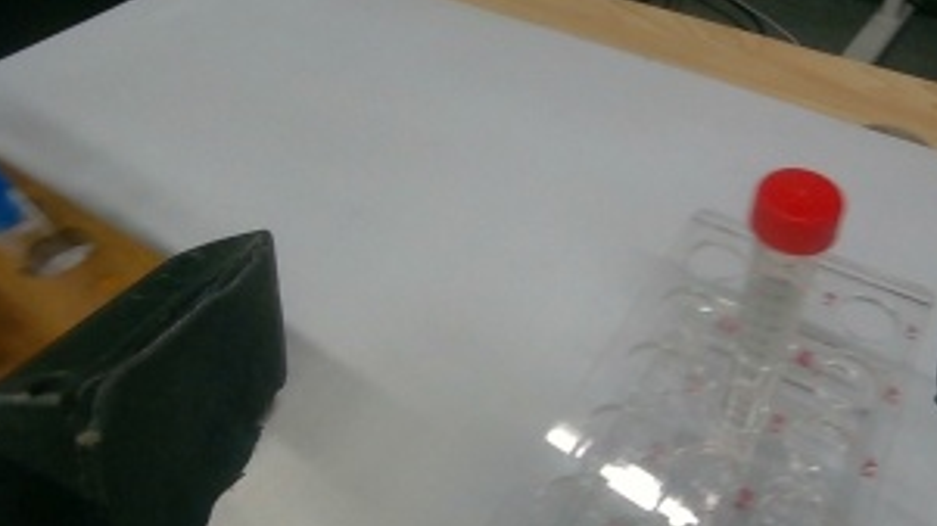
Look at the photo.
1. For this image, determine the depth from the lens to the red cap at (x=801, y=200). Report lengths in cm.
That's 15.9 cm.
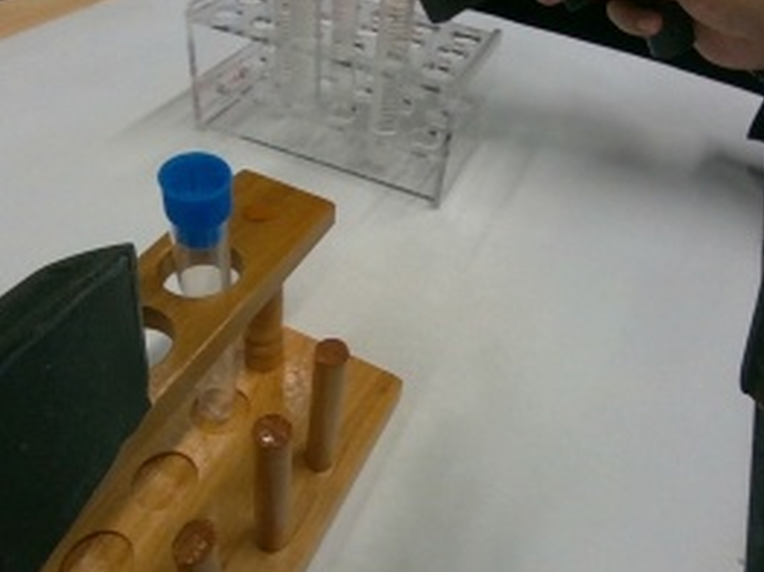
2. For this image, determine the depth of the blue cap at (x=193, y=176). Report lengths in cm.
That's 14.4 cm.
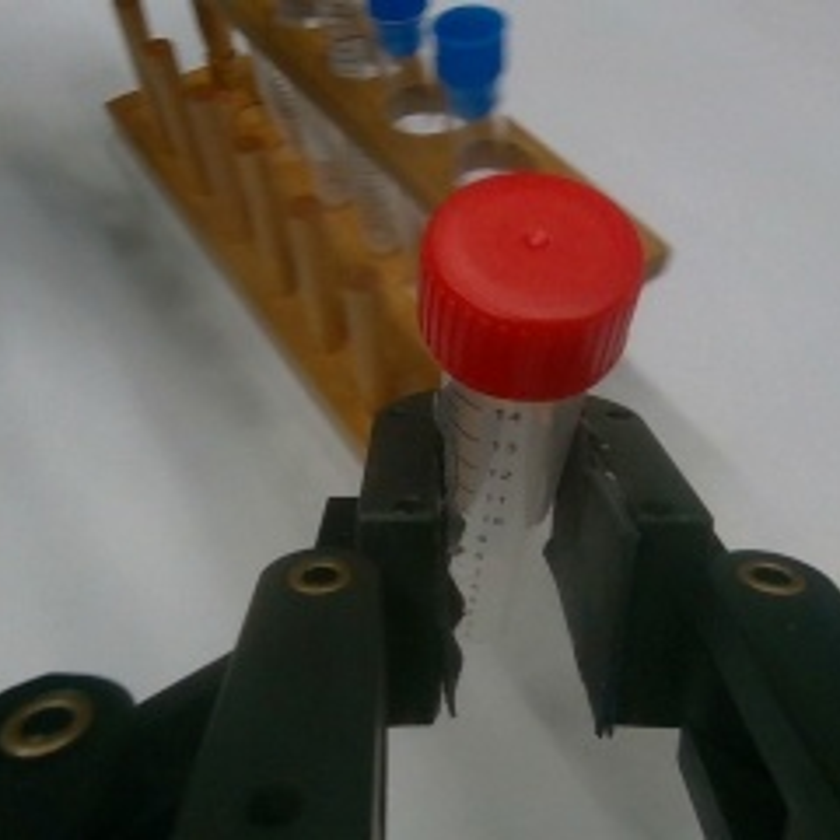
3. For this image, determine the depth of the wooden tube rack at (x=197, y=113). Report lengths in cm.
That's 22.7 cm.
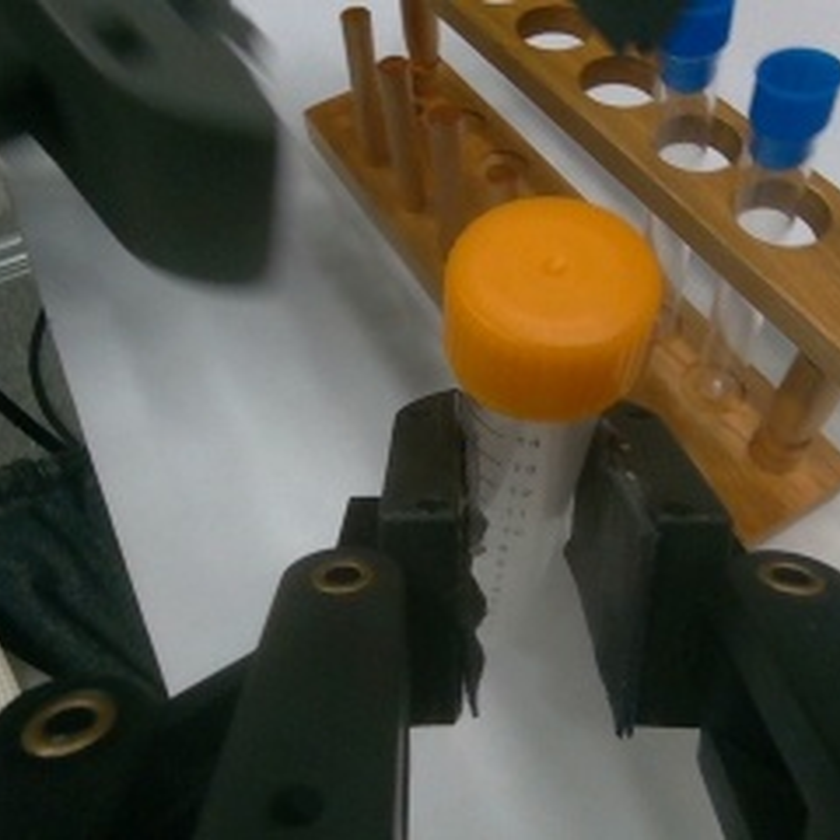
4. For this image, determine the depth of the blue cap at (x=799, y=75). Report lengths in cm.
That's 14.5 cm.
